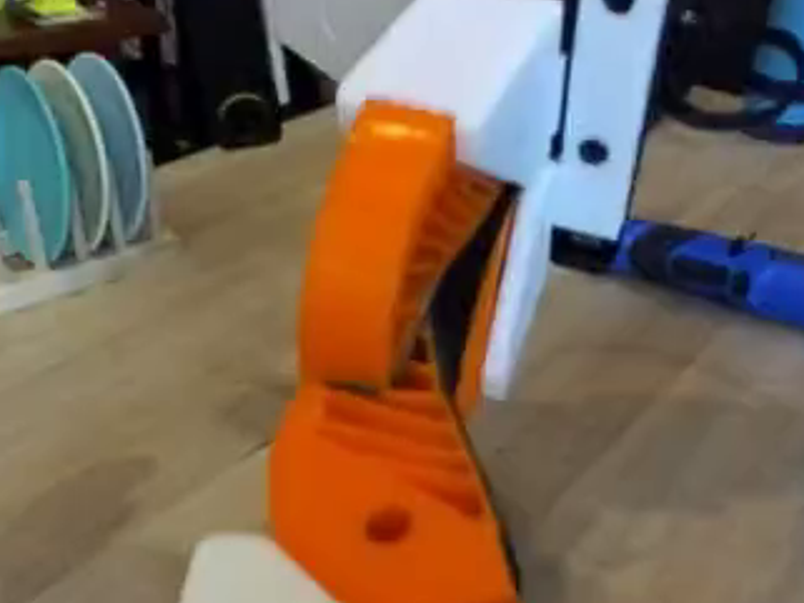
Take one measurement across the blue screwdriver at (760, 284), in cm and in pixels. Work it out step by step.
Real span ≈ 4.3 cm
Endpoints: (754, 315), (770, 246)
Span in pixels = sqrt((770 - 754)^2 + (315 - 246)^2) = 71 px
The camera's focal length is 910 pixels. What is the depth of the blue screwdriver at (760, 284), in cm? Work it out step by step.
Depth = focal length * real span / span in pixels = 910 * 4.3 / 71 = 55.1 cm
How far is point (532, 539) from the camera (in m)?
0.410
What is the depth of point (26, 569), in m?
0.379
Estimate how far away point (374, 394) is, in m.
0.166
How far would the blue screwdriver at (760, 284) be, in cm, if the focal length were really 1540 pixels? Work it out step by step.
Depth = focal length * real span / span in pixels = 1540 * 4.3 / 71 = 93.3 cm
